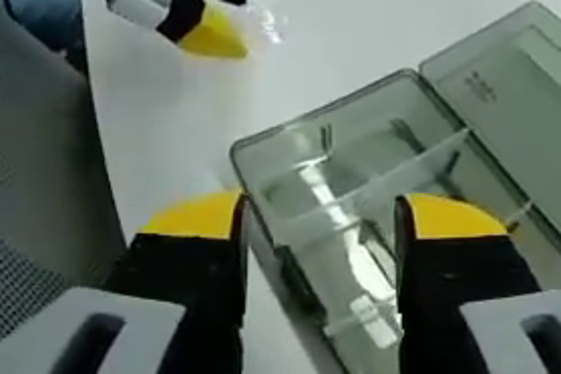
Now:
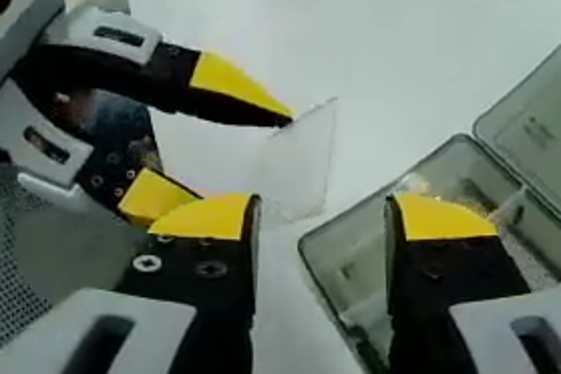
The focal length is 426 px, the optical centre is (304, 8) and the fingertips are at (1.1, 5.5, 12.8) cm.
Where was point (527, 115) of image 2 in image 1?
[471, 69]
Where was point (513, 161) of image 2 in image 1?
[455, 107]
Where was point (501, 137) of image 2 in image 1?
[444, 83]
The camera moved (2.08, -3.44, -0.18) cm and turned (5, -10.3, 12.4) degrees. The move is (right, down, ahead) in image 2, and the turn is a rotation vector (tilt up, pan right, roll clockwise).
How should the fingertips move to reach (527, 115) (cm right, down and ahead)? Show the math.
Match in image 1: (471, 69)
Lens distortion: too large to triangulate
Depth ≈ 22.9 cm
Right of the camera ≈ 13.6 cm
Down from the camera ≈ 6.6 cm
From the fingertips = (right, down, depth) - fingertips = (13.6, 6.6, 22.9) - (1.1, 5.5, 12.8) = (12.5, 1.1, 10.1) cm
If I closed now, would that point be between the fingertips? no
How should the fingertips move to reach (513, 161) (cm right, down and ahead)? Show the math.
Match in image 1: (455, 107)
Lens distortion: too large to triangulate
Depth ≈ 21.1 cm
Right of the camera ≈ 11.9 cm
Down from the camera ≈ 8.8 cm
From the fingertips = (right, down, depth) - fingertips = (11.9, 8.8, 21.1) - (1.1, 5.5, 12.8) = (10.8, 3.3, 8.3) cm
If I closed now, would that point be between the fingertips? no
